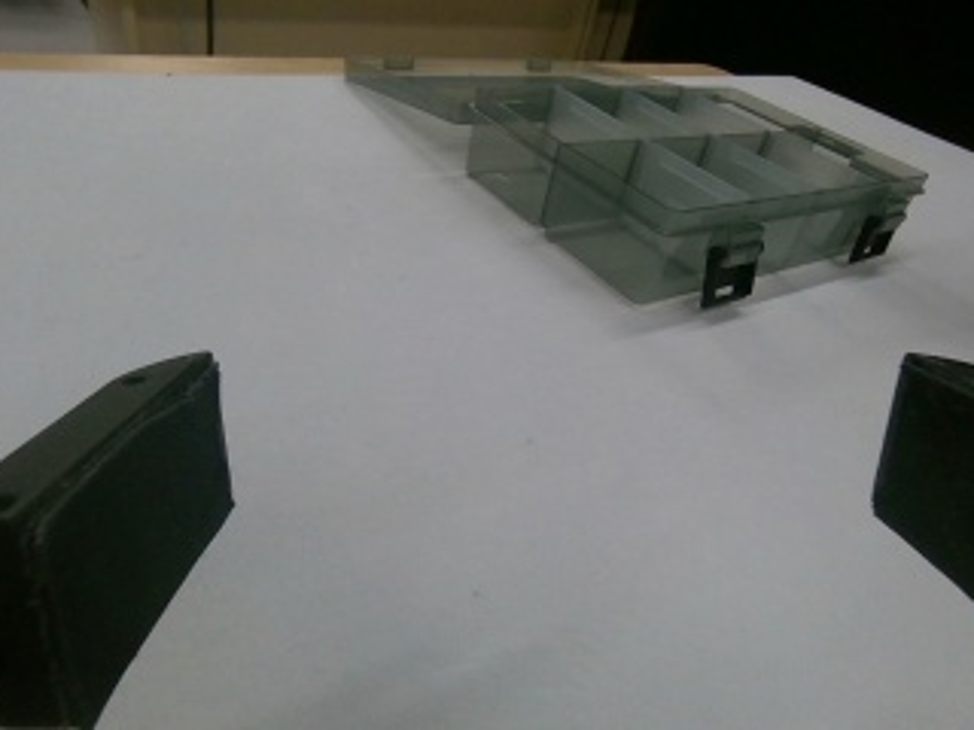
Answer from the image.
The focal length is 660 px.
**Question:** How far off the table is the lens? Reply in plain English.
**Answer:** The lens's height over the table is 0.132 m.

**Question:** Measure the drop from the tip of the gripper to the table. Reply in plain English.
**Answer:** To bring its tips level with the table, the hand must descend 0.064 m.

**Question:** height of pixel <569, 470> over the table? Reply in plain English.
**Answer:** Measured up from the table, pixel <569, 470> is at 0.000 m.

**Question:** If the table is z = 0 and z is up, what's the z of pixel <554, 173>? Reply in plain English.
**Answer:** Relative to the table, the height of pixel <554, 173> is 0.029 m.

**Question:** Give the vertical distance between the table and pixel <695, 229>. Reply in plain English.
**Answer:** Relative to the table, the height of pixel <695, 229> is 0.035 m.

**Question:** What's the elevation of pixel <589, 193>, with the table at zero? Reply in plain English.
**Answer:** Measured up from the table, pixel <589, 193> is at 0.031 m.

